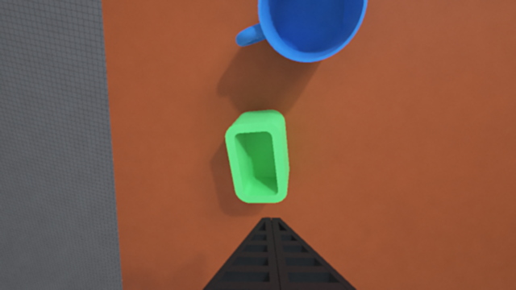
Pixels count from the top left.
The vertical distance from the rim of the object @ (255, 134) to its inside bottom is 0.04 m.
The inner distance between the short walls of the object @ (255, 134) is 0.07 m.
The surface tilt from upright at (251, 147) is 90°.
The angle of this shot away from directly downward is 24°.
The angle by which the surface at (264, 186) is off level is 90°.
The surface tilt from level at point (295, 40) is 0°.
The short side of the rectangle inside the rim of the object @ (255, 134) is 0.04 m.
